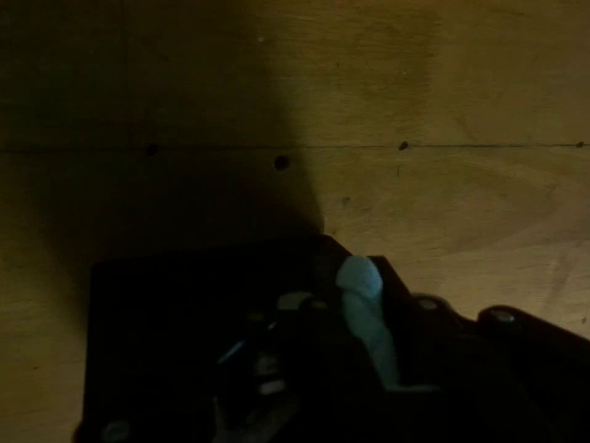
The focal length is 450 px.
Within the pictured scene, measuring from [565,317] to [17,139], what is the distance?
0.424 metres

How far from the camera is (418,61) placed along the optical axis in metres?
0.258

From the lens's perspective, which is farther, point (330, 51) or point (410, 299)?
point (330, 51)

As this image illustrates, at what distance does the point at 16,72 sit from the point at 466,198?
267 millimetres

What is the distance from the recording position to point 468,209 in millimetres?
313

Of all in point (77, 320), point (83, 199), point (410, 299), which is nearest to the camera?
point (410, 299)

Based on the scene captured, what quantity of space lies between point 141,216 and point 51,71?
7.9 centimetres

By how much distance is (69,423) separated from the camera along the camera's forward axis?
25.7 cm

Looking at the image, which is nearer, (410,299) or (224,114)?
(410,299)

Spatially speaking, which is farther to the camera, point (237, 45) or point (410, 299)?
point (237, 45)

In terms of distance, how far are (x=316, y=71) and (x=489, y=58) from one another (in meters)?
0.111

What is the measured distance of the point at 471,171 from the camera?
30.1 cm

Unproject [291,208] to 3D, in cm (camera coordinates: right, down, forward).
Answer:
(-0.2, -0.7, 26.2)

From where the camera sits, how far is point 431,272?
1.054ft

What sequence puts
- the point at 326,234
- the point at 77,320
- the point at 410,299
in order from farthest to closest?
the point at 326,234 > the point at 77,320 > the point at 410,299

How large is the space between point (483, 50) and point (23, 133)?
0.251m

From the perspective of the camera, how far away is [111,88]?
0.668ft

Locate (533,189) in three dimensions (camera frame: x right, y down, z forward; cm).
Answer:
(16.7, -2.2, 32.8)

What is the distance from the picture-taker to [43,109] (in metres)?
0.196

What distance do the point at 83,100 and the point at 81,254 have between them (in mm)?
77

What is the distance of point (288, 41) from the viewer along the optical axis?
227mm

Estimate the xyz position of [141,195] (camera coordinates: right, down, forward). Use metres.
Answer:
(-0.079, -0.013, 0.226)

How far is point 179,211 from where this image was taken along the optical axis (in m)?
0.236
